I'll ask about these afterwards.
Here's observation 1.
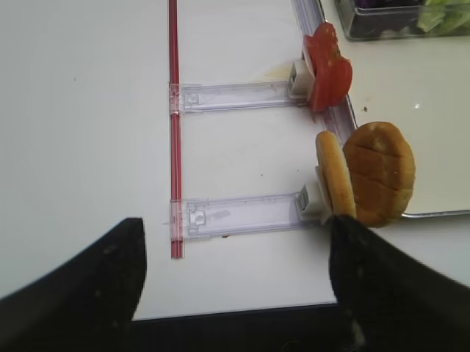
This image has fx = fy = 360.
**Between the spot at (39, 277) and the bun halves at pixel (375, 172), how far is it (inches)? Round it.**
12 in

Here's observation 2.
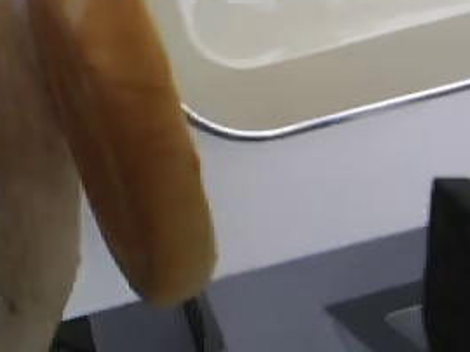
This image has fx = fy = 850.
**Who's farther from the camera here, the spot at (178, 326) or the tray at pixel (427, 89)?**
the spot at (178, 326)

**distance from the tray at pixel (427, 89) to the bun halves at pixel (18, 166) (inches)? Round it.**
4 in

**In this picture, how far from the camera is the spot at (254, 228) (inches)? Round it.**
11 in

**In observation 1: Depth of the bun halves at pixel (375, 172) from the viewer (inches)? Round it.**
11 in

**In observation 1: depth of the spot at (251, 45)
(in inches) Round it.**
17 in

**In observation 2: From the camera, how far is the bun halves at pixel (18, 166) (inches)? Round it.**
8 in

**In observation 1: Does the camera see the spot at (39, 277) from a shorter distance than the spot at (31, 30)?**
yes

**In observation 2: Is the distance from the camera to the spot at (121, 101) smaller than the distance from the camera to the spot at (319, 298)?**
yes

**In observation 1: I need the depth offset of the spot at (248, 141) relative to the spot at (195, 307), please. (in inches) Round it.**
3 in

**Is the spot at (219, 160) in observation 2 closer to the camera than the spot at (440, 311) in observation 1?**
no

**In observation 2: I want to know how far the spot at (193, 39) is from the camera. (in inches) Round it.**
9 in

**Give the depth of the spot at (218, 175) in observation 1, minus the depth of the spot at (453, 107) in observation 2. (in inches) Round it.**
4 in

